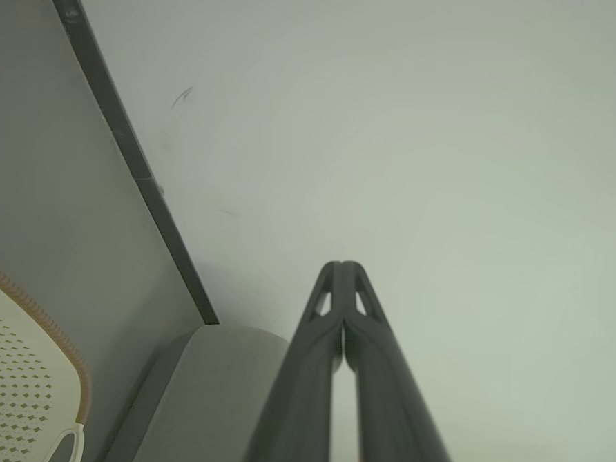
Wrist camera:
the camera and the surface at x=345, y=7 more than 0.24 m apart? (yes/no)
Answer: yes
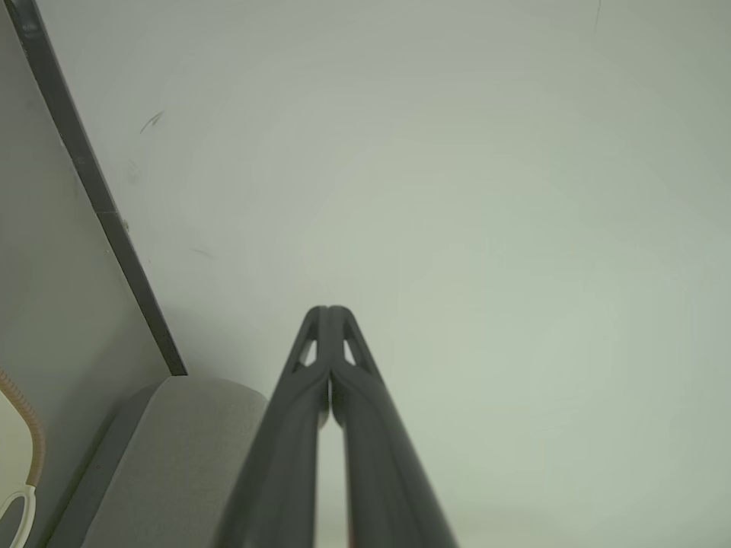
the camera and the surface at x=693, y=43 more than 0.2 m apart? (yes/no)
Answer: yes
